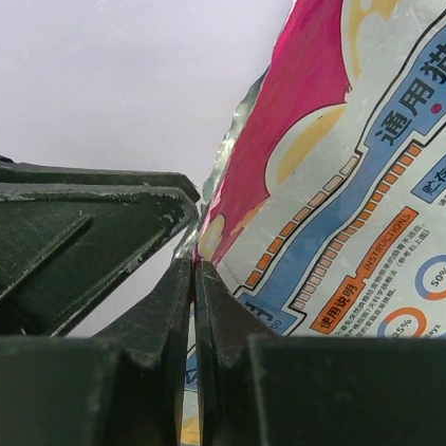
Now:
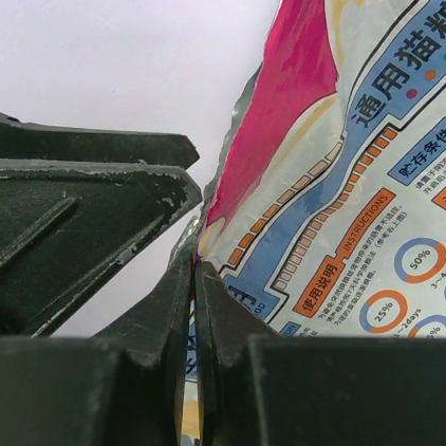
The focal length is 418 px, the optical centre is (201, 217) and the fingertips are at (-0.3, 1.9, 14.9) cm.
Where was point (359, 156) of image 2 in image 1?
[384, 175]
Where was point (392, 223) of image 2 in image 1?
[414, 241]
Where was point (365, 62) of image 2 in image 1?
[394, 79]
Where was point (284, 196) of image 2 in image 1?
[301, 213]
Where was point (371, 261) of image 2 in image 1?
[392, 280]
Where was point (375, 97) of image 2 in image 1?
[402, 114]
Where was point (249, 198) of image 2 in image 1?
[261, 211]
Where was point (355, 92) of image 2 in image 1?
[381, 108]
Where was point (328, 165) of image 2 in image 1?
[343, 180]
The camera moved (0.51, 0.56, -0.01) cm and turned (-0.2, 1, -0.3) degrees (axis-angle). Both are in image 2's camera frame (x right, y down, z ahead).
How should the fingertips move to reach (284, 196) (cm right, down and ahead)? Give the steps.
Match in image 1: (301, 213)
Lens distortion: small
Corrected for the turn = (301, 213) rotated by (0.2, -1, 0.3) degrees = (293, 212)
Shift in y = 212 - 196 = 16 px
Pixels from centre = 212 - 217 = -5 px
Depth = (focal length · move down - pixels from centre · move ahead) / shift = (418 · 0.56 - (-5) · (-0.01)) / 16 = (234.08 - 0.05) / 16 = 234.03 / 16 = 14.6 cm
Right of the camera = (x - centre x) · depth / focal length = (284 - 201) · 14.6 / 418 = 2.9 cm
Down from the camera = (y - centre y) · depth / focal length = (196 - 217) · 14.6 / 418 = -0.7 cm
Offset = (right, down, depth) - fingertips = (2.9, -0.7, 14.6) - (-0.3, 1.9, 14.9) = (3.2, -2.6, -0.3) cm
If I closed now, would that point be between the fingertips? no
